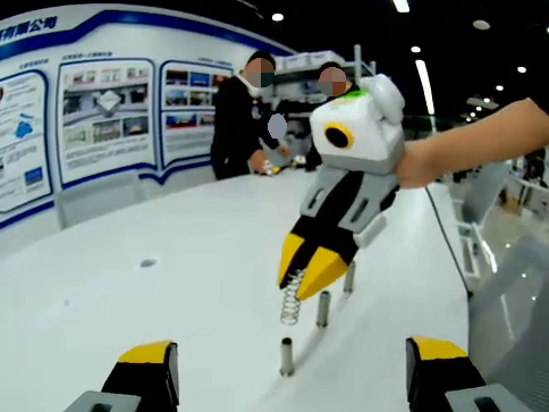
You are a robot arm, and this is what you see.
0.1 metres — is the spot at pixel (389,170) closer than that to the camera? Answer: No
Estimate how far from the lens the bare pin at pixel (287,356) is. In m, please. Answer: Looks like 0.210 metres.
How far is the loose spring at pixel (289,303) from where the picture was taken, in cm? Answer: It's 19.0 centimetres away.
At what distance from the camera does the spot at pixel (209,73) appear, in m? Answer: About 2.328 metres from the camera.
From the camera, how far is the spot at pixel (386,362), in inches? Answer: The camera is 8.8 inches from the spot at pixel (386,362).
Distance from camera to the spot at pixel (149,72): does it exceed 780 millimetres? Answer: Yes
